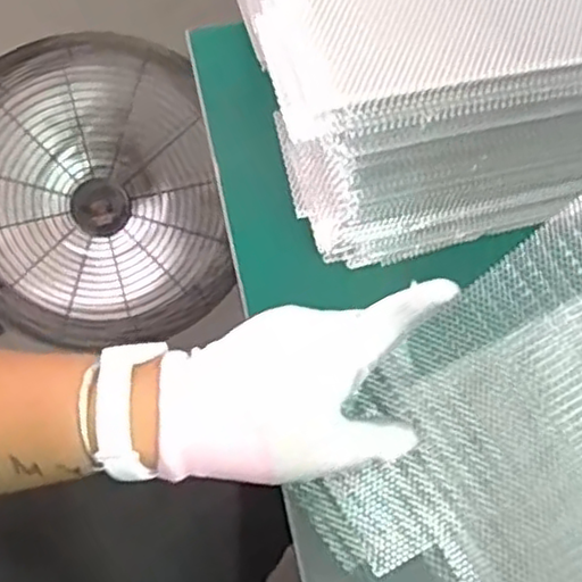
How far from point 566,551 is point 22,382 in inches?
12.16

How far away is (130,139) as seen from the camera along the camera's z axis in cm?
102.3

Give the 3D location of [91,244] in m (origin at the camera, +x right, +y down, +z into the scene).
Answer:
(-0.276, -0.066, 1.050)

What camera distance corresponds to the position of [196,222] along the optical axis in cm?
106.4

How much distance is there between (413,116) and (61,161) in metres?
0.734

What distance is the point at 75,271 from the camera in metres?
1.053

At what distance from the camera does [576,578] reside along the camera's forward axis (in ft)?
1.396

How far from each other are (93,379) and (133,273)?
0.704 metres

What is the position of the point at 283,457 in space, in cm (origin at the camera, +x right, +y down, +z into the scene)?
(-0.3, 8.0, 37.5)

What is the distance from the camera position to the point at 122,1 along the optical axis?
5.654ft

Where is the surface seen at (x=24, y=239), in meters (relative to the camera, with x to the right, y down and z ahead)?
(-0.361, -0.073, 1.032)

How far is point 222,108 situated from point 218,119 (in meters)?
0.018

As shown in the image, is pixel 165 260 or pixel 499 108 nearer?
pixel 499 108

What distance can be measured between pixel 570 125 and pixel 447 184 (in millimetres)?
82

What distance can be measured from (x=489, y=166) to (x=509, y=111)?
6.0 cm

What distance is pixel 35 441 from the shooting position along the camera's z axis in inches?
14.96

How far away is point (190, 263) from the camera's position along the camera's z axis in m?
1.074

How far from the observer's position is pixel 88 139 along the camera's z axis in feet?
3.348

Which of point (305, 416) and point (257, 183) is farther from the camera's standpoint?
point (257, 183)

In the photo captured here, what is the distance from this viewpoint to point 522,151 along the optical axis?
18.00 inches
